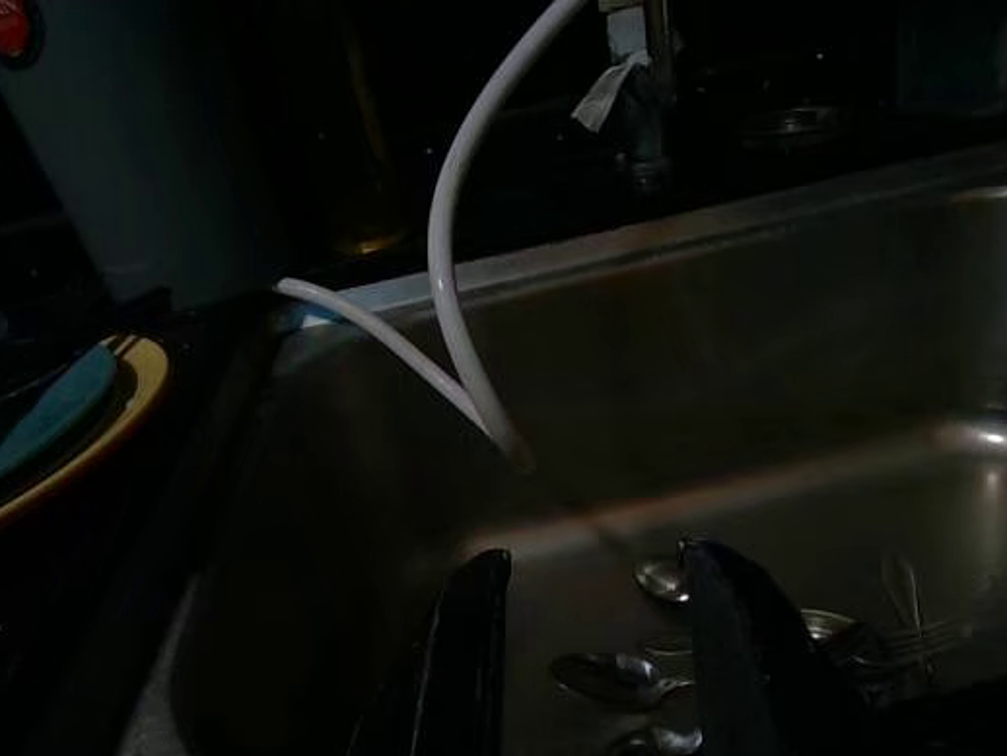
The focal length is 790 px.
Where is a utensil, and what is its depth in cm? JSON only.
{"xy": [625, 681], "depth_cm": 46.4}
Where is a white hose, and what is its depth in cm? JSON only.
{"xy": [473, 397], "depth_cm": 34.0}
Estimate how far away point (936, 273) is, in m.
0.514
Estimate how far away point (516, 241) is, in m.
0.504
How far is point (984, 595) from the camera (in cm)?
47.3
